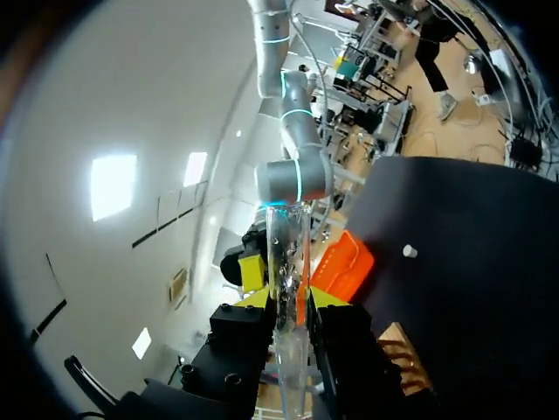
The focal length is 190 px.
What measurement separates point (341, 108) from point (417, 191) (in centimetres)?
391.0

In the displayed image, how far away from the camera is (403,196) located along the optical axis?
1.334 ft

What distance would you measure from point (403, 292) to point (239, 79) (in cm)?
402.2

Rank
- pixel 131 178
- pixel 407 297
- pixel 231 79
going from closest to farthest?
1. pixel 407 297
2. pixel 131 178
3. pixel 231 79

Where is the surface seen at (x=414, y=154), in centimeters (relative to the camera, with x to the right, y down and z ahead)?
(121.7, -62.5, 141.3)

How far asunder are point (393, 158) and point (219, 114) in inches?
131.60

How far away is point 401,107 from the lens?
1587 mm

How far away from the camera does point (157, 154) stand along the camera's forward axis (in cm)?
176.3

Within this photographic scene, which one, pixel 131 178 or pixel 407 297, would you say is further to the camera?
pixel 131 178

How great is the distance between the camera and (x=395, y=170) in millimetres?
475

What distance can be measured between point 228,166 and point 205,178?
91.5 centimetres

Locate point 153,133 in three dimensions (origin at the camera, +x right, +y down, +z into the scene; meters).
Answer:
(-1.522, -0.965, 1.512)

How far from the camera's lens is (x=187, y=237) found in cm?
355.2

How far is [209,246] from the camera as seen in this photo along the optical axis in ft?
16.561

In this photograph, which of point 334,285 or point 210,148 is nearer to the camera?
point 334,285

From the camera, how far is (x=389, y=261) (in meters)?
0.378

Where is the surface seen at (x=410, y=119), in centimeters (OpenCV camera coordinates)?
(139.2, -113.3, 154.3)

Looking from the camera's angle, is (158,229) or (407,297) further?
(158,229)

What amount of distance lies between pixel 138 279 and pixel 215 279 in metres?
4.059

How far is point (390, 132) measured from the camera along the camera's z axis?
167.0 centimetres

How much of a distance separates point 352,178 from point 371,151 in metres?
0.842

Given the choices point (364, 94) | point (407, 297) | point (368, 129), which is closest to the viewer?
point (407, 297)

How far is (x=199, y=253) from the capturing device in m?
4.329
